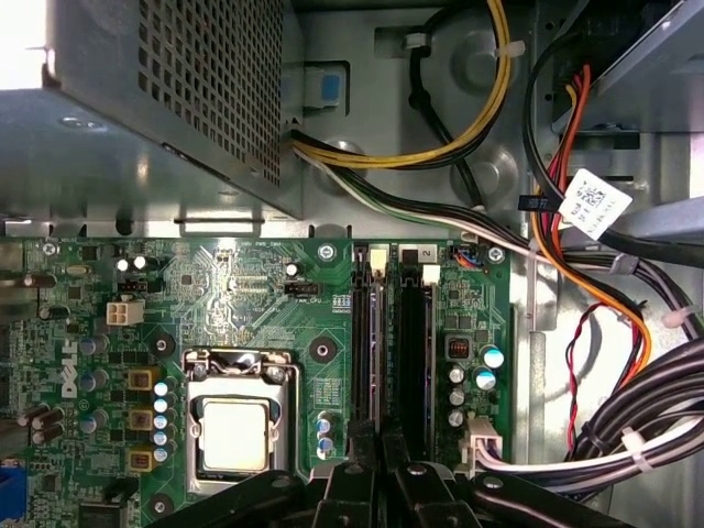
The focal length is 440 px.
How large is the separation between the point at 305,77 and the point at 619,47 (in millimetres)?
129

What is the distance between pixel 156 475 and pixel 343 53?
0.702 feet

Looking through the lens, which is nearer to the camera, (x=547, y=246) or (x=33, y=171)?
(x=33, y=171)

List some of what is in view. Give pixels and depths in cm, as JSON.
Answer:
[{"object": "power supply", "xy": [166, 99], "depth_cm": 8.2}, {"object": "CPU socket", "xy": [237, 432], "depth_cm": 19.0}, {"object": "dark blue-green ram stick", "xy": [417, 331], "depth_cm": 18.1}]

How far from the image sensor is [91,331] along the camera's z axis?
203 millimetres

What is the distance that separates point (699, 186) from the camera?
0.184 meters

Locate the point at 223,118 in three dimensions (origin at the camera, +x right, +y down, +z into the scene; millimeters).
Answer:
(-32, -38, 111)

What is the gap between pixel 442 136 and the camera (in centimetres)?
19.5

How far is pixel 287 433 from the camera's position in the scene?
19.0cm

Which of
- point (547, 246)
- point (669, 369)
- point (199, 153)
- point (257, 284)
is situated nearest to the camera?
point (199, 153)

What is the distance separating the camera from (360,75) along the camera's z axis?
202 millimetres

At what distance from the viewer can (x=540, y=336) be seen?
7.51 inches

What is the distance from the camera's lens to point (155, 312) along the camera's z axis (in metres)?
0.200

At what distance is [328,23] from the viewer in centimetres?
20.4

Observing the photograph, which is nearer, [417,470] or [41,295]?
[417,470]

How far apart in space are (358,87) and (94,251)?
0.477 feet

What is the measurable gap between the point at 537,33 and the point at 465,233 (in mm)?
94

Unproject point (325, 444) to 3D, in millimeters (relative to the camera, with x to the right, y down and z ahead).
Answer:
(-11, 77, 190)
